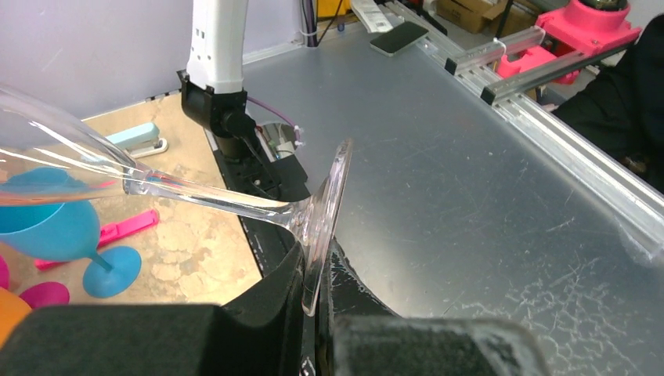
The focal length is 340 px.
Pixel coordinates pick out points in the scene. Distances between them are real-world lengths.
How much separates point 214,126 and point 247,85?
0.871ft

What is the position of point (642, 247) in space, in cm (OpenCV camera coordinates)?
(42.7, 7.8, 46.5)

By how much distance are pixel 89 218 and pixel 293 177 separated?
0.27m

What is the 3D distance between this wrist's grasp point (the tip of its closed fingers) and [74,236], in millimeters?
333

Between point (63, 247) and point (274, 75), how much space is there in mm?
500

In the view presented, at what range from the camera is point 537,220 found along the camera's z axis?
0.49 meters

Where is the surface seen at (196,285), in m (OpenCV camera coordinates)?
(-0.187, 0.125, 0.446)

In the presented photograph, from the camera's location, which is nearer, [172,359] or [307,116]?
[172,359]

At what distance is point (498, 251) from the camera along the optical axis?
0.46 metres

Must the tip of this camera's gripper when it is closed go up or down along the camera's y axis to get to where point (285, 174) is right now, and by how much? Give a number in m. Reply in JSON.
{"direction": "up", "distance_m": 0.053}

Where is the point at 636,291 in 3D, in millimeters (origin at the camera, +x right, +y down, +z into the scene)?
(384, 129, 427)

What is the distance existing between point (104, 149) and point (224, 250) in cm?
36.2

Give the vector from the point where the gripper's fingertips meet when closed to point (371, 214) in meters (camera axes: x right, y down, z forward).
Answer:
(0.059, 0.009, 0.354)

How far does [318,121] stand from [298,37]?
0.28m

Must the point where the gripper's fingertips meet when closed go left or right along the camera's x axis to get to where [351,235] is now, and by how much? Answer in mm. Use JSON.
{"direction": "right", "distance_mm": 28}

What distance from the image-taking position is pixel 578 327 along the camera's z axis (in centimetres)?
40.3

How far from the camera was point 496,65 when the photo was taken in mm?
736

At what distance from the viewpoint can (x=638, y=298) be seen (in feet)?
1.39

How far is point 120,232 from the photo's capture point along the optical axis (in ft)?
1.60

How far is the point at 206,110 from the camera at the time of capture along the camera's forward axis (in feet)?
1.47

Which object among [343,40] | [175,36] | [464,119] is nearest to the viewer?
[464,119]

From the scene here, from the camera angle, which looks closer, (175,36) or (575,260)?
(575,260)

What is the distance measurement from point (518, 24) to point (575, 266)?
213.2 centimetres

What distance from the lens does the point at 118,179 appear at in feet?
0.44

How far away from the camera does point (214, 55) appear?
16.24 inches

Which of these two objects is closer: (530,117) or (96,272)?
(96,272)

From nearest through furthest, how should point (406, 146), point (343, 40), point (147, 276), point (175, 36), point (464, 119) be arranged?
1. point (147, 276)
2. point (406, 146)
3. point (464, 119)
4. point (175, 36)
5. point (343, 40)
